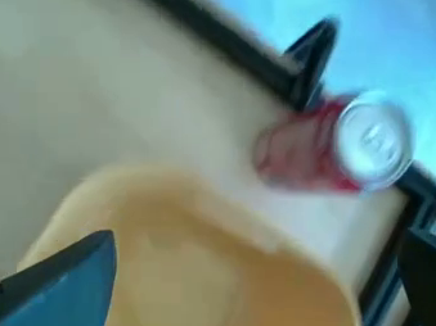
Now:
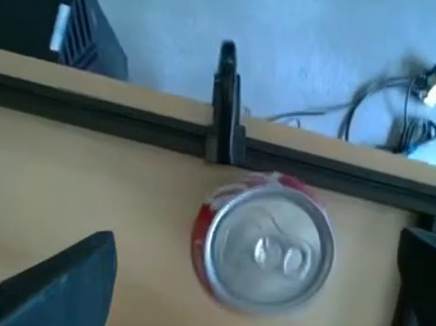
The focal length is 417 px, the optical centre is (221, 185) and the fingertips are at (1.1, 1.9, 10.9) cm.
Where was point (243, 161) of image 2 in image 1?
[314, 108]
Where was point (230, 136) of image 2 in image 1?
[316, 85]
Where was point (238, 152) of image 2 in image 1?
[315, 99]
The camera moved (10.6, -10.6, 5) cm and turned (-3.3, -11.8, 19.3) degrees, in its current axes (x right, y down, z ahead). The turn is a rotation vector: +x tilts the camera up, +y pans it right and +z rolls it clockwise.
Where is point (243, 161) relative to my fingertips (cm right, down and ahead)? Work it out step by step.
In image 1: (314, 108)
Lens distortion: small
Without the rotation = (314, 108) rotated by (3.3, 11.8, -19.3) degrees = (372, 34)
Disparity in x = 372 − 243 = 129 px
Pixels from centre = 372 − 221 = 151 px
Depth = (focal length × move right − pixels from centre × move ahead) ÷ disparity = (417 × 10.6 − 151 × 5) ÷ 129 = (4420.2 − 755) ÷ 129 = 3665.2 ÷ 129 = 28.4 cm
Right of the camera = (x − centre x) × depth ÷ focal length = (243 − 221) × 28.4 ÷ 417 = 1.5 cm
Down from the camera = (y − centre y) × depth ÷ focal length = (161 − 185) × 28.4 ÷ 417 = -1.6 cm
Offset = (right, down, depth) − fingertips = (1.5, -1.6, 28.4) − (1.1, 1.9, 10.9) = (0.4, -3.5, 17.5) cm
Between the fingers? no
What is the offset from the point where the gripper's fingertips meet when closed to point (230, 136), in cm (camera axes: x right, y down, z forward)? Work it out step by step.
In image 1: (316, 85)
Lens distortion: small
Without the rotation = (316, 85) rotated by (3.3, 11.8, -19.3) degrees = (366, 9)
Disparity in x = 366 − 230 = 136 px
Pixels from centre = 366 − 221 = 145 px
Depth = (focal length × move right − pixels from centre × move ahead) ÷ disparity = (417 × 10.6 − 145 × 5) ÷ 136 = (4420.2 − 725) ÷ 136 = 3695.2 ÷ 136 = 27.2 cm
Right of the camera = (x − centre x) × depth ÷ focal length = (230 − 221) × 27.2 ÷ 417 = 0.6 cm
Down from the camera = (y − centre y) × depth ÷ focal length = (136 − 185) × 27.2 ÷ 417 = -3.2 cm
Offset = (right, down, depth) − fingertips = (0.6, -3.2, 27.2) − (1.1, 1.9, 10.9) = (-0.5, -5.1, 16.3) cm
Between the fingers? no
